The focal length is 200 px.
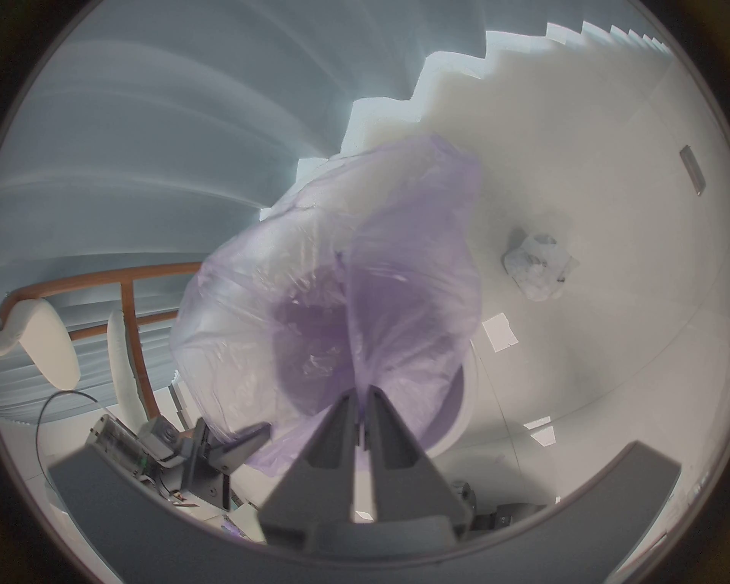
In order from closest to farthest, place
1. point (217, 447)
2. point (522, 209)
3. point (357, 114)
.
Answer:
point (217, 447) < point (522, 209) < point (357, 114)

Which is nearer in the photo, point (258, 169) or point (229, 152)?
point (229, 152)

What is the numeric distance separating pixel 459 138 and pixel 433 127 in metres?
0.06

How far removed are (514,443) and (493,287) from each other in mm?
356

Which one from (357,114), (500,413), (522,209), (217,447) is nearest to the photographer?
(217,447)

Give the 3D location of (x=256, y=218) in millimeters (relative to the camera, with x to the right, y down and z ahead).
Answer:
(-318, -221, 521)

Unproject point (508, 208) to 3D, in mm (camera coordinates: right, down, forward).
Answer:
(245, -143, 269)

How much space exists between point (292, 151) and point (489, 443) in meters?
0.80

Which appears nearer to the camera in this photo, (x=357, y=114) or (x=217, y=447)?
(x=217, y=447)

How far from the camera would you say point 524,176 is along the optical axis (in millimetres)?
244

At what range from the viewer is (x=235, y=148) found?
279 millimetres

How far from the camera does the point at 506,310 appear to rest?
0.974ft

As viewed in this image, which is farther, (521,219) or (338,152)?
(338,152)

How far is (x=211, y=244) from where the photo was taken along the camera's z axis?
418 millimetres

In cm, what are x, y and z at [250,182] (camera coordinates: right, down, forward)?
(-23.1, -22.5, 33.5)

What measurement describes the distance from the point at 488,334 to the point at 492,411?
17.1cm

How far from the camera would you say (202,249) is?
39.7 centimetres

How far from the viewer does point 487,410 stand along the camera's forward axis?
32.2 centimetres

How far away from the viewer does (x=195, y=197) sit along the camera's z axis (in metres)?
0.34

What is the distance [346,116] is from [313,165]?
16.2 centimetres

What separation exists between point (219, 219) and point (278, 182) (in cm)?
18.9

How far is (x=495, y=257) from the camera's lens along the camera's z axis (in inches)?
11.60

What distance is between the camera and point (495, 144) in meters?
0.26
